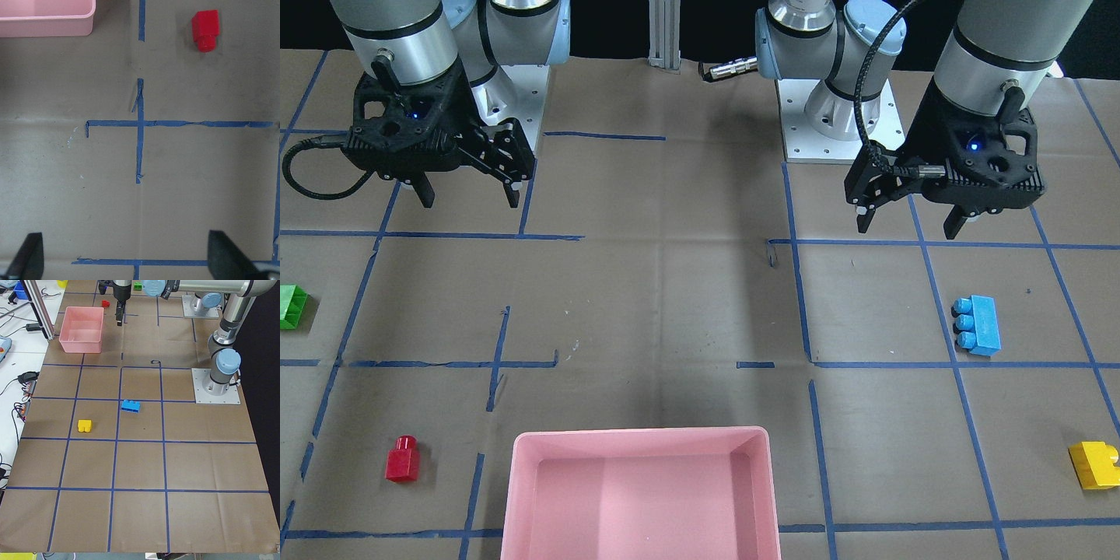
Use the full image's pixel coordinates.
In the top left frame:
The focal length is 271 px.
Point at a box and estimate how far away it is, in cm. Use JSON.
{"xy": [3, 27], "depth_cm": 37.3}
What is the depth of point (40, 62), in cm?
44.2
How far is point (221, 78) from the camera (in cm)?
44.2
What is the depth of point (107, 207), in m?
0.464
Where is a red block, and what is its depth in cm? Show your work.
Position in the image: (205, 29)
Edge pixels: (192, 32), (219, 30)
Size in the image = √((219 − 192)² + (32 − 30)²) = 27 px
Physical size ≈ 4.1 cm
Distance from the camera = focal length × physical size ÷ size in the image = 271 × 4.1 ÷ 27 = 41.2 cm
